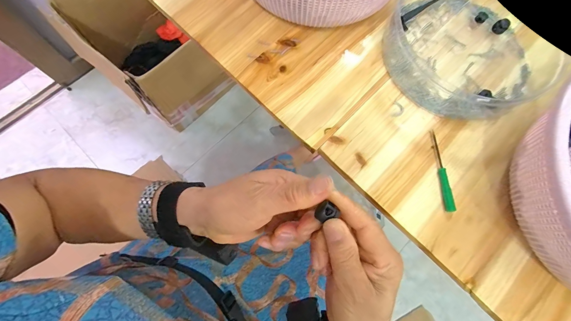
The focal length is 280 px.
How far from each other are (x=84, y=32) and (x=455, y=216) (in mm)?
1249

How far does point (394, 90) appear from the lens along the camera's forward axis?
350 mm

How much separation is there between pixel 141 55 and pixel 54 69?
358mm

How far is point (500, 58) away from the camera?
14.41 inches

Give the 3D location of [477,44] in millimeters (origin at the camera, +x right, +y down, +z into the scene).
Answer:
(258, -156, 372)

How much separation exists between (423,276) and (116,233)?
3.534 ft

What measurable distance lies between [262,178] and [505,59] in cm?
37.2

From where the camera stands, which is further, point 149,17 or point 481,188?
point 149,17

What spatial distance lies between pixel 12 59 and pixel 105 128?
54.8 centimetres

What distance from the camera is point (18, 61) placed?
1.213 meters

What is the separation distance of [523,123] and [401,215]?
20.2cm

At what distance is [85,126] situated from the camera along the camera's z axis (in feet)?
3.785

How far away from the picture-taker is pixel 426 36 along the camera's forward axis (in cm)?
37.3

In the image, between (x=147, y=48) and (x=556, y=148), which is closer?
(x=556, y=148)

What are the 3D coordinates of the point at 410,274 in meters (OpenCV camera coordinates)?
(0.474, 0.434, 1.049)

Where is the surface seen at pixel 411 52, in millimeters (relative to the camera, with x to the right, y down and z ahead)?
(164, -140, 358)

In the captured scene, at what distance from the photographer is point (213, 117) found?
1191 millimetres

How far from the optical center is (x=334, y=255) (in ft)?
0.690

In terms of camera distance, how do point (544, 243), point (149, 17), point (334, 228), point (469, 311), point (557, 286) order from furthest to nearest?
point (149, 17) > point (469, 311) > point (557, 286) > point (544, 243) > point (334, 228)

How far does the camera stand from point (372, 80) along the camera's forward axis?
35.6 cm

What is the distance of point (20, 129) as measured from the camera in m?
1.129

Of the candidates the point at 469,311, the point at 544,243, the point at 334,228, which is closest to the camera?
the point at 334,228
